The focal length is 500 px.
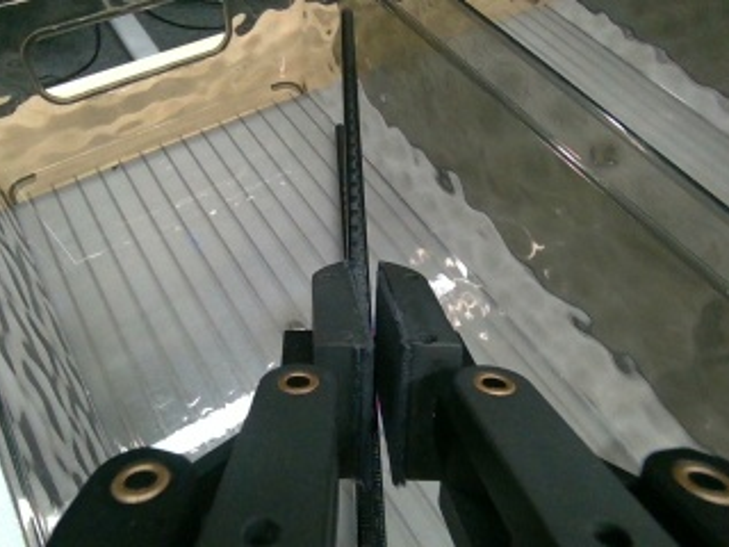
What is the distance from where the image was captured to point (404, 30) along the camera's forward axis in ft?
0.587

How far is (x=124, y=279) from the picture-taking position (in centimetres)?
18.7

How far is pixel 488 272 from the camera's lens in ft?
0.653

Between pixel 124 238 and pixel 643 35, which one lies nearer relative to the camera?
pixel 124 238

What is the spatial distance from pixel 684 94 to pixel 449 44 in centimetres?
17.3

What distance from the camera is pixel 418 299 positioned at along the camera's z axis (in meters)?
0.091

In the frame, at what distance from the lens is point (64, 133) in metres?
0.198

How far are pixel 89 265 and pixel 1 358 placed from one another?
0.096 m

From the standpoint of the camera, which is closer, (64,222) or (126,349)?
(126,349)

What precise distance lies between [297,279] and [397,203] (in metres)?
0.058

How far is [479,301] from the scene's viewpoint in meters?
0.200

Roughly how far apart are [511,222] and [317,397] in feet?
0.420

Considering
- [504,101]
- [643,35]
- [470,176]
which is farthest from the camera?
[643,35]

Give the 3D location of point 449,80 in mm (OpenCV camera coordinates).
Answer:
(29, -65, 171)

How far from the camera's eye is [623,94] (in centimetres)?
28.0

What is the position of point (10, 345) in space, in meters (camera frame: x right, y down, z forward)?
(-0.085, 0.017, 0.112)

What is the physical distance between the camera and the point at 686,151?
262mm

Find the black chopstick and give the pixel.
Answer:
(351,147)
